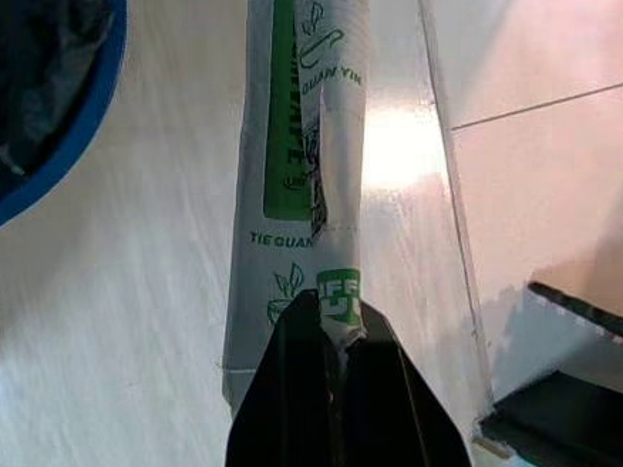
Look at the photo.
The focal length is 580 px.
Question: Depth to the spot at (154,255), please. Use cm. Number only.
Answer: 59.1

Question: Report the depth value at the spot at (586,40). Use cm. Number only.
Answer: 84.6

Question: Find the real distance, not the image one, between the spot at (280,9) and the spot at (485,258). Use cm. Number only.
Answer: 69.4

